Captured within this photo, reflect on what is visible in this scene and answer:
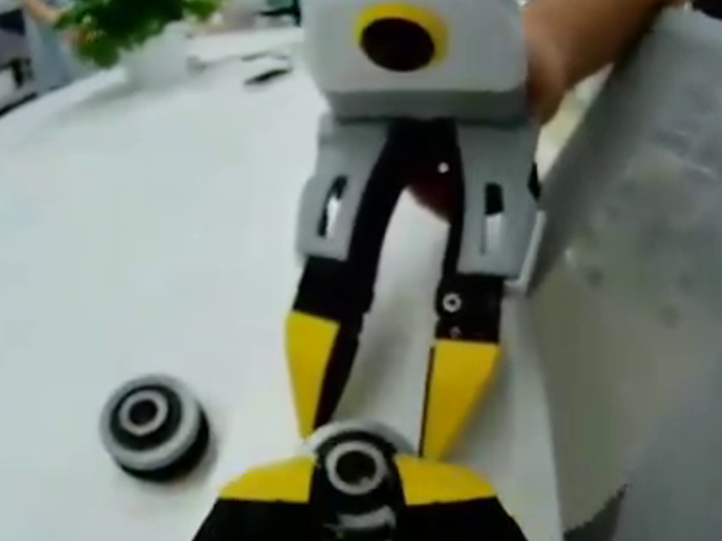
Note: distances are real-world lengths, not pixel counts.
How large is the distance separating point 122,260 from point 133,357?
9.1 cm

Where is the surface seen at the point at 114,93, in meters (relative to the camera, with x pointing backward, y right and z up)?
(-0.701, -0.525, 0.381)

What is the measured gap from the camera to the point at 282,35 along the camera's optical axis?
1.246 metres

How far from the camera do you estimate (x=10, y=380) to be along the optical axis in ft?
0.503

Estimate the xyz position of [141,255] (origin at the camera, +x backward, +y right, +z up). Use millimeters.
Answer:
(-242, -144, 10)

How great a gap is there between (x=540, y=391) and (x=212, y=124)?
0.454 meters

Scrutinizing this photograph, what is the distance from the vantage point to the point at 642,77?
185mm

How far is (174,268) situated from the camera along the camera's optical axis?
23.2 cm

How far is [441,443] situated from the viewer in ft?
0.409

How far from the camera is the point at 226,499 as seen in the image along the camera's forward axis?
7.6 cm

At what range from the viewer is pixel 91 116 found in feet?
1.843

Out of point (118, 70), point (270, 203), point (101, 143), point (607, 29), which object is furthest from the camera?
point (118, 70)

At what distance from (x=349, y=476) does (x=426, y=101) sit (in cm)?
13.5

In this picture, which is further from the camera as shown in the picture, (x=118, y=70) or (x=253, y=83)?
(x=118, y=70)

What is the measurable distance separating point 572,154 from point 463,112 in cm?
14.1

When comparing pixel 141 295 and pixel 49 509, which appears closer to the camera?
pixel 49 509

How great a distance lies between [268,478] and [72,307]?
18.9 cm

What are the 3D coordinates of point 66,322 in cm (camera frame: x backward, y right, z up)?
(-19.0, -16.9, -3.1)

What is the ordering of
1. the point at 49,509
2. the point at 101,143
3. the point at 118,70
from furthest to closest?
1. the point at 118,70
2. the point at 101,143
3. the point at 49,509

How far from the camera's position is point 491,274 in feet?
0.428

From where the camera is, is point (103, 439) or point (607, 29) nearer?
point (103, 439)

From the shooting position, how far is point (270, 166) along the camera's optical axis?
1.132 feet

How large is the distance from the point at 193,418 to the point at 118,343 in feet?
0.264
